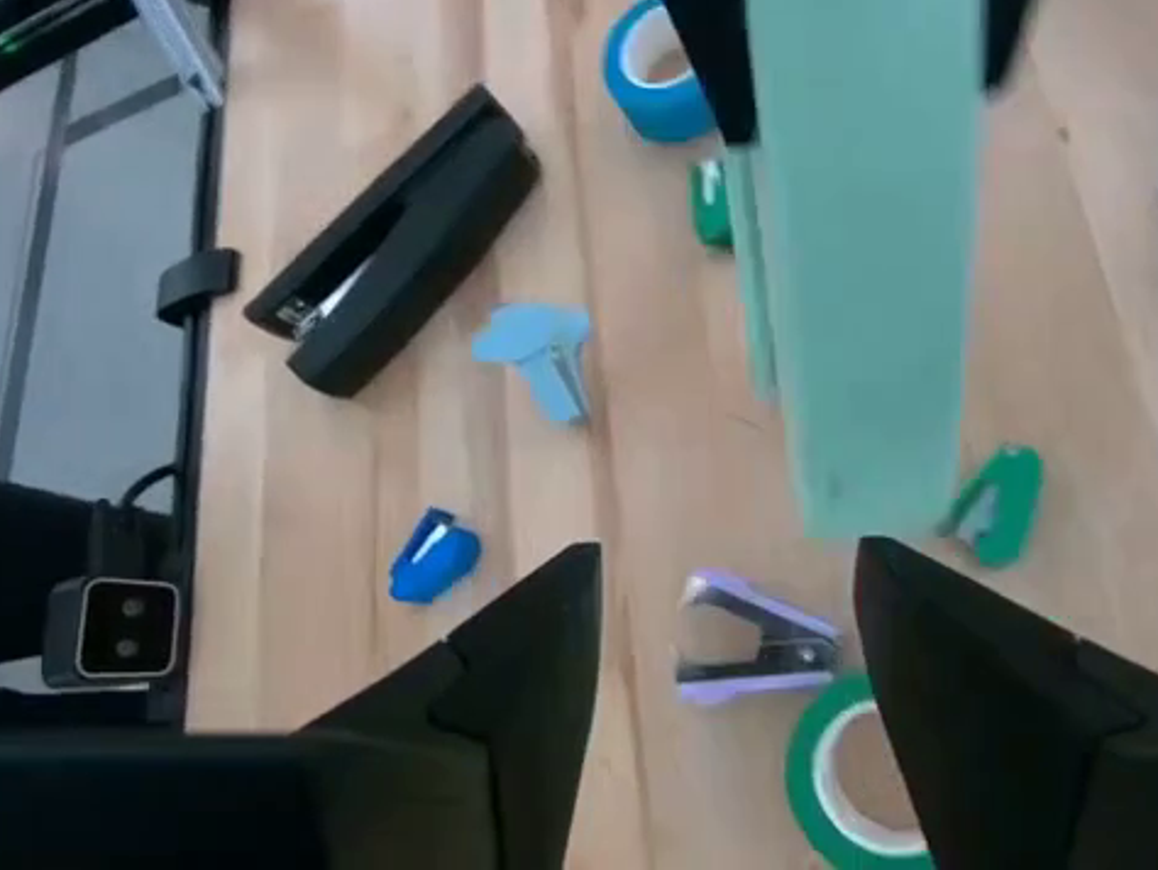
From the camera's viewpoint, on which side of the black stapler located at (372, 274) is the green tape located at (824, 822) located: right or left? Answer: right
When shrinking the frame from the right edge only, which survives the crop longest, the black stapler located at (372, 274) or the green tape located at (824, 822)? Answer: the black stapler
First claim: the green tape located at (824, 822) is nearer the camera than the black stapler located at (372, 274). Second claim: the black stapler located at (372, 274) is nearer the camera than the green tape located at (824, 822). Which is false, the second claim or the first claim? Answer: the second claim
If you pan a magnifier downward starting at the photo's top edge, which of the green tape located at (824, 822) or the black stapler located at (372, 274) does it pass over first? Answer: the black stapler
